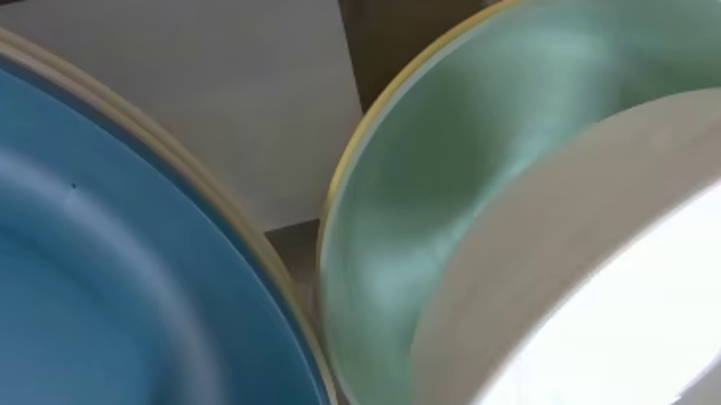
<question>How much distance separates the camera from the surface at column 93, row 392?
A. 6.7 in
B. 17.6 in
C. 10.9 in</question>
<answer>A. 6.7 in</answer>
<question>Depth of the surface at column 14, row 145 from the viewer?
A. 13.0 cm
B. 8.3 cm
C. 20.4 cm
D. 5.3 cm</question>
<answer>A. 13.0 cm</answer>
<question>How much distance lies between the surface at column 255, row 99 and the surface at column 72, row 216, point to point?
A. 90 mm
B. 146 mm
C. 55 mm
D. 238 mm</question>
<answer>C. 55 mm</answer>
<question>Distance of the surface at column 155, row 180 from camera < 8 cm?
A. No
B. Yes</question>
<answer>A. No</answer>
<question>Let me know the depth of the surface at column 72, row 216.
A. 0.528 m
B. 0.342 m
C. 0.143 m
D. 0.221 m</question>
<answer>C. 0.143 m</answer>
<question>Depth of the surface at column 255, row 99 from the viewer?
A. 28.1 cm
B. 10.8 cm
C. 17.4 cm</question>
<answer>C. 17.4 cm</answer>
